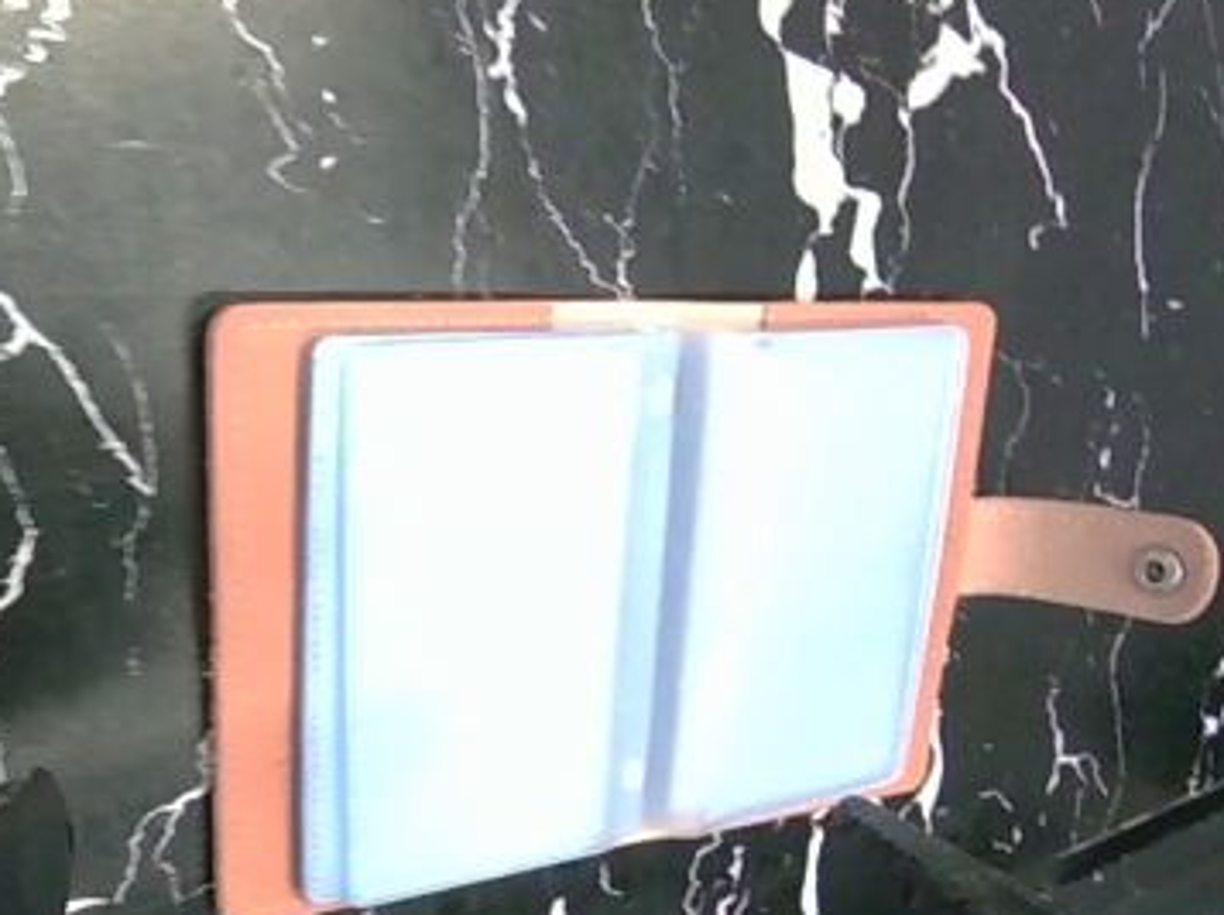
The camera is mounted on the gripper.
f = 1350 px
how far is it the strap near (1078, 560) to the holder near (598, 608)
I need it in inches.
~4.4 inches
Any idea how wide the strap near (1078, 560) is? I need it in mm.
Maybe 21 millimetres.
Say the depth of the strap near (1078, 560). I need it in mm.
Around 278 millimetres.
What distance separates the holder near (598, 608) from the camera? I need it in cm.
That's 23.8 centimetres.
